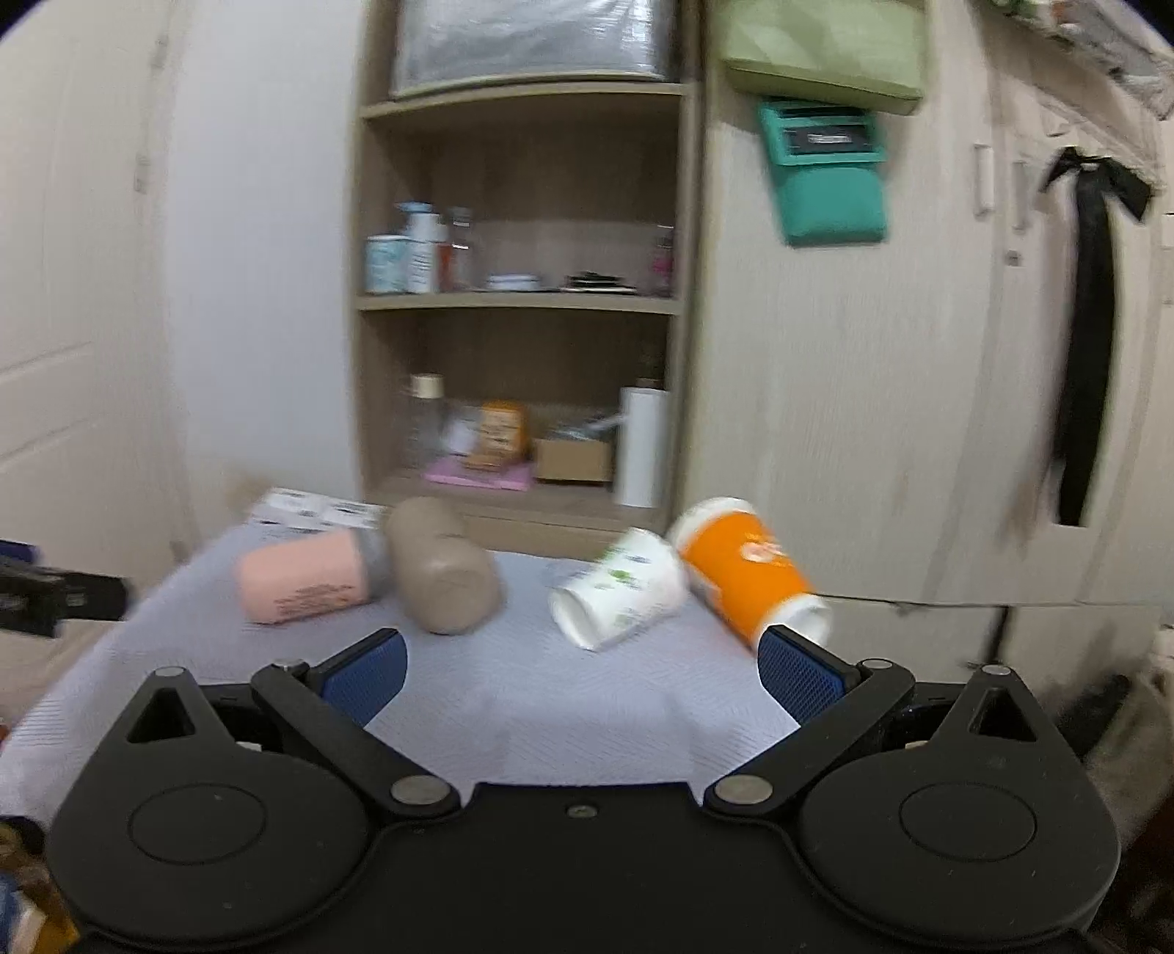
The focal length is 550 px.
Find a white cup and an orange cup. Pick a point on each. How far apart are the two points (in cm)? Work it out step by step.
White cup: pixel (621, 588), depth ≈ 37.8 cm
Orange cup: pixel (749, 580), depth ≈ 38.7 cm
Offset in the image plane ≈ 9.6 cm
Depth offset = 38.7 − 37.8 = 0.9 cm
Straight-line distance = √(offset in the image plane² + depth offset²) = √(9.6² + 0.9²) = 9.6 cm
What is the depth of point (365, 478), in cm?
83.3
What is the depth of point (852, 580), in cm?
68.9
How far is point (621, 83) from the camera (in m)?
0.54
